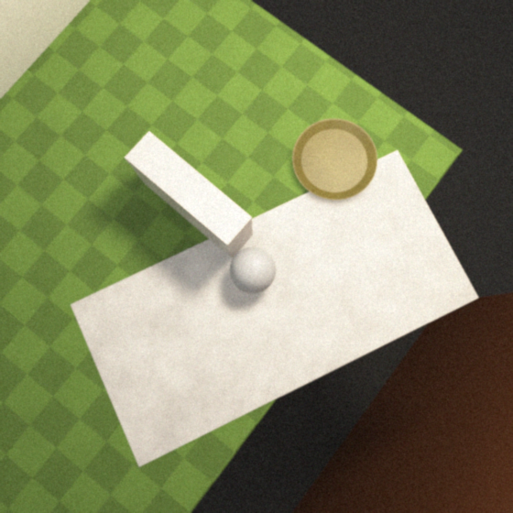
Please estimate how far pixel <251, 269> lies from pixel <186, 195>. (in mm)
about 145 millimeters

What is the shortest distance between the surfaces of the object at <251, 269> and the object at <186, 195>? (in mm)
about 5 millimeters

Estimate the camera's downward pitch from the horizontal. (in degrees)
about 81 deg

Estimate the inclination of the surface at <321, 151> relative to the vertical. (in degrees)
about 90 deg

